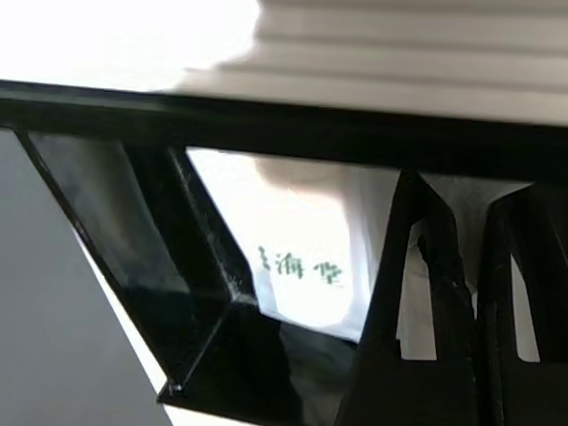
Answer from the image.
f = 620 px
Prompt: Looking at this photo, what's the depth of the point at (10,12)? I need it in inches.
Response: Approximately 4.3 in.

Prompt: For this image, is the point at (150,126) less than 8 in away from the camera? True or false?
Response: True

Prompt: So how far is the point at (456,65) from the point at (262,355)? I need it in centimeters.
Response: It comes to 15.3 cm.

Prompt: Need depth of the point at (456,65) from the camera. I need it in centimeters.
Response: I'd estimate 8.2 cm.

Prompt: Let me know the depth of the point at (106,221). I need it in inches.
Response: It's 7.0 in away.

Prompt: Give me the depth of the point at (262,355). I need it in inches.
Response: 8.5 in.

